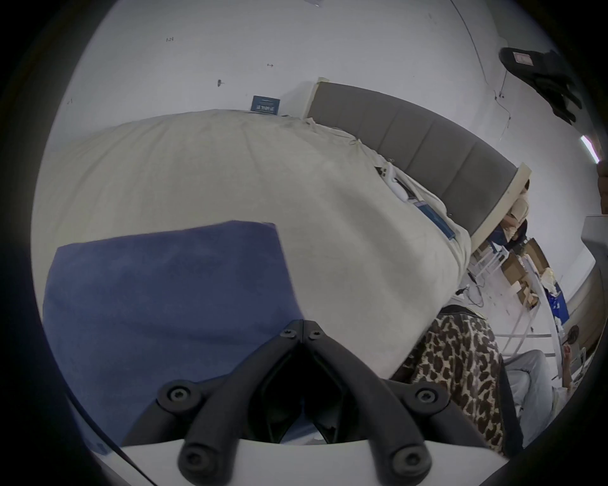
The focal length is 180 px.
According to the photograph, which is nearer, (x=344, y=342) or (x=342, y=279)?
(x=344, y=342)

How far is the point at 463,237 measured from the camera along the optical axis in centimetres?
38.8

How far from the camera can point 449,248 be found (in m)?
0.359

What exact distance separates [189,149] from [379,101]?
29.16 inches

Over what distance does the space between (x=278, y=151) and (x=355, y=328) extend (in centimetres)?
40.7

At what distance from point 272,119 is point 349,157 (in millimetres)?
510

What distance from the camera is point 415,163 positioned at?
0.517 m

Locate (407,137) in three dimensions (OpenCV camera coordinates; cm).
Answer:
(37.9, -39.0, 51.4)

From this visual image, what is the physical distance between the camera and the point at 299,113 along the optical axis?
1.026 m

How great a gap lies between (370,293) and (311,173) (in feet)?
0.881

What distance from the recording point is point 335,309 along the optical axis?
17.8 centimetres

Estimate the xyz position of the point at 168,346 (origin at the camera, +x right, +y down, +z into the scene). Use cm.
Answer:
(-10.1, 7.7, 9.3)

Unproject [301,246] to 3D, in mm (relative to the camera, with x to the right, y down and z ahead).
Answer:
(-4, 3, 218)

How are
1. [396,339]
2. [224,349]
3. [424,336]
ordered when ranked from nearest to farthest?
1. [224,349]
2. [396,339]
3. [424,336]

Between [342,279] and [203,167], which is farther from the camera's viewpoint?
[203,167]

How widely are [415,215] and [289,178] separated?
1.065 ft

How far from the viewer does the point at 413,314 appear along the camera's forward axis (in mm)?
207

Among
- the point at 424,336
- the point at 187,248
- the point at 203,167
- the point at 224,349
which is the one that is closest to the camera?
the point at 224,349

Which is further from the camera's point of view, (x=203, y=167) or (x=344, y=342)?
(x=203, y=167)

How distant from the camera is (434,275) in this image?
27.0 centimetres

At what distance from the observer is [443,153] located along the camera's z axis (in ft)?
1.390

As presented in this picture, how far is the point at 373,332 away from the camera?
0.570 feet

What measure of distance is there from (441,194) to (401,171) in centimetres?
16.3
